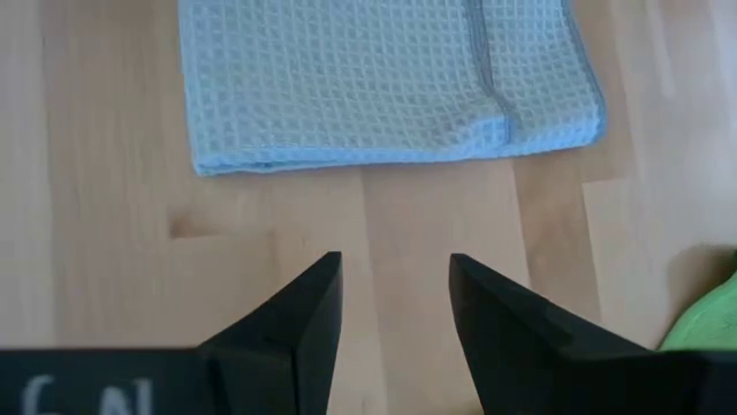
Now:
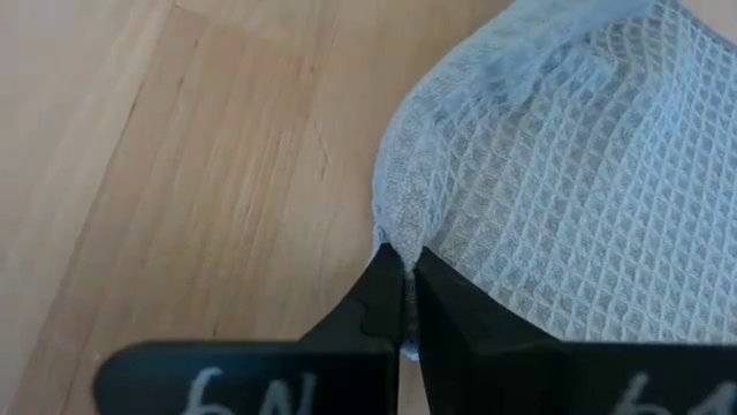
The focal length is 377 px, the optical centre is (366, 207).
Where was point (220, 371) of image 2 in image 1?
on the gripper
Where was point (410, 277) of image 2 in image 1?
on the gripper
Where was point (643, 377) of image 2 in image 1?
on the gripper
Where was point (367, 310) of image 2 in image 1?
on the gripper
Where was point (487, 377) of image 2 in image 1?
on the gripper
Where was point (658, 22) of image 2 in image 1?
out of view
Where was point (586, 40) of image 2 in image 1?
out of view
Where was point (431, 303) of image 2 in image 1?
on the gripper
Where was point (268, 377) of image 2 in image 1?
on the gripper
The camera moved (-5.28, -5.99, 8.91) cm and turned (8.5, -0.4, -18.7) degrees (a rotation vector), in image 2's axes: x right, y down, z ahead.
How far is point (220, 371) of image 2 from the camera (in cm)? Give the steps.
Match in image 1: it moves with the camera, so can't triangulate
Depth by eye ≈ 3.5 cm
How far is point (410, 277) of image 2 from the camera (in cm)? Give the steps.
Match in image 1: it moves with the camera, so can't triangulate
Depth by eye ≈ 9.6 cm
